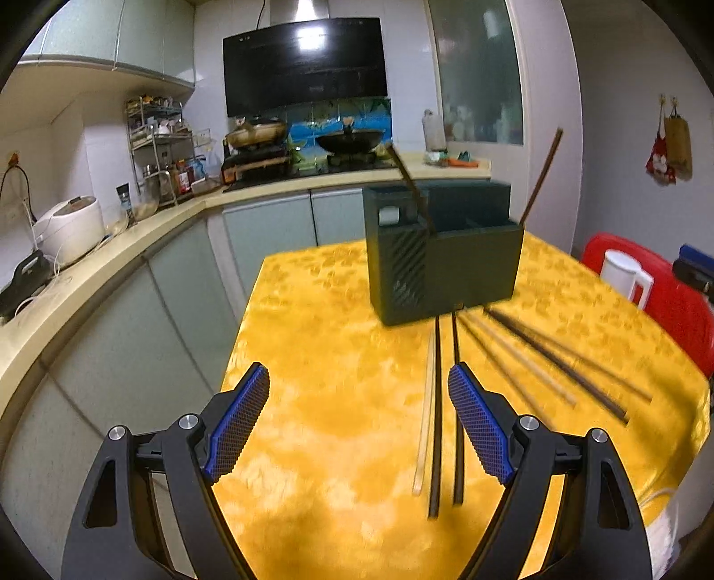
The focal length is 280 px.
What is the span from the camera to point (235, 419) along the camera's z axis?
3.15 inches

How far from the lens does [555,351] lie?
10.42 inches

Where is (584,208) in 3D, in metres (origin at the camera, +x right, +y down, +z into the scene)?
(1.749, -0.673, 1.488)

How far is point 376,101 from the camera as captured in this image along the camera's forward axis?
1.259 meters

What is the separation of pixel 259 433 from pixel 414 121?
1646 mm

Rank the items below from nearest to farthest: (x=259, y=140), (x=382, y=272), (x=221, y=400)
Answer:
(x=221, y=400), (x=382, y=272), (x=259, y=140)

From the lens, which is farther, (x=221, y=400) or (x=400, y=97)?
(x=400, y=97)

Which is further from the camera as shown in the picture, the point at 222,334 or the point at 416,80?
the point at 416,80

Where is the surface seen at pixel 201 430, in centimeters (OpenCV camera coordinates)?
(-4.8, 4.2, 6.8)

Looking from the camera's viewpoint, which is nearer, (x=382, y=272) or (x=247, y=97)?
(x=382, y=272)

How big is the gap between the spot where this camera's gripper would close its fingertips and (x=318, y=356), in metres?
0.187

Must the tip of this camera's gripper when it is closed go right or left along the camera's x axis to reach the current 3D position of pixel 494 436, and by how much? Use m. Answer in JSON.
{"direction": "right", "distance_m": 0.043}

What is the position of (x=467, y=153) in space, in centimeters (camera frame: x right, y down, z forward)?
(49.9, -64.3, 104.6)

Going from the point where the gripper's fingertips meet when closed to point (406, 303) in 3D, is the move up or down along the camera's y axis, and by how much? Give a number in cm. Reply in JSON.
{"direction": "up", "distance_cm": 2.6}

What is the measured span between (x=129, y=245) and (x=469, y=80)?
1466mm

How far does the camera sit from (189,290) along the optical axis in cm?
81.6

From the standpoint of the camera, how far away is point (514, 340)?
0.293 meters

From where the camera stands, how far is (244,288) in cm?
116.0

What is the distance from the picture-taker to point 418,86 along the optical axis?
121.9cm

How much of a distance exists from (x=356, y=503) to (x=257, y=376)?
0.458ft

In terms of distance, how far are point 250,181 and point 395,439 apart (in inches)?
47.56

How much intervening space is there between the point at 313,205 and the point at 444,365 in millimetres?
882

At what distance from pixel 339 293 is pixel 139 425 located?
1.861 feet

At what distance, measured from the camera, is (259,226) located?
1.021 m

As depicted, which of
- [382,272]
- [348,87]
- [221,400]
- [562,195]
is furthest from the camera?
[348,87]

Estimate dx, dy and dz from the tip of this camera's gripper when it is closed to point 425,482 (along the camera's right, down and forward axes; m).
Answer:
(0.053, 0.108, 0.041)

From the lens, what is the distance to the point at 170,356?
0.644 m
